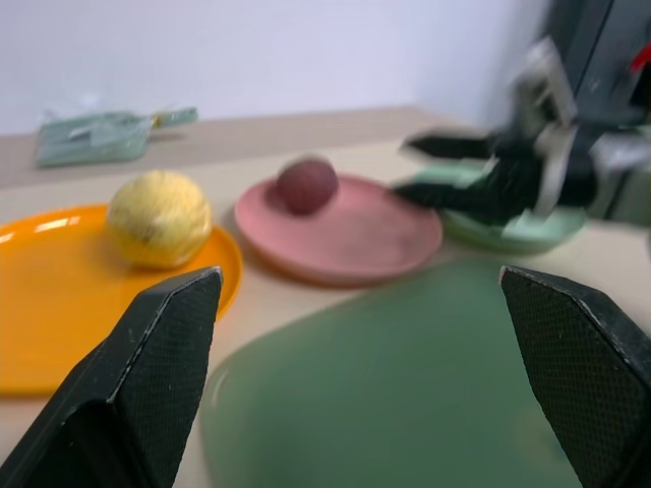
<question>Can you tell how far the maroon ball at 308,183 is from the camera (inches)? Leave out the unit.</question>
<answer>15.4</answer>
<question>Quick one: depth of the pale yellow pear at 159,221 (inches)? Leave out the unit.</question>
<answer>10.9</answer>
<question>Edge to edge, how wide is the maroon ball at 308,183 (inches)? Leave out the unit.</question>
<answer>2.3</answer>
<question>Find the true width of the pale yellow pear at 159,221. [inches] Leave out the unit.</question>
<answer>2.8</answer>
